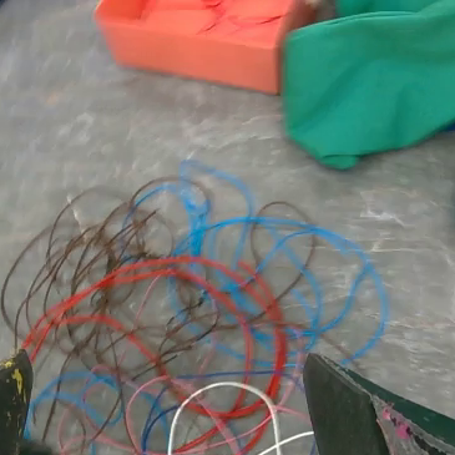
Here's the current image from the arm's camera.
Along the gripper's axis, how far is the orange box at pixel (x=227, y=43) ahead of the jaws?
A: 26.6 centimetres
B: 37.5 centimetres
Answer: B
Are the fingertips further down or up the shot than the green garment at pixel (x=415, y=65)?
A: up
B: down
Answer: B
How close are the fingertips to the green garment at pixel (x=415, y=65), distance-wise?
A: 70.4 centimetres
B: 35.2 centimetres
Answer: B
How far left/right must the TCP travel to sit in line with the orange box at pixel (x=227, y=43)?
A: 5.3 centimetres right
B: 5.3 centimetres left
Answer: A
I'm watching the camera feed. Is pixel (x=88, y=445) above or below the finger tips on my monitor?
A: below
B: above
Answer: A
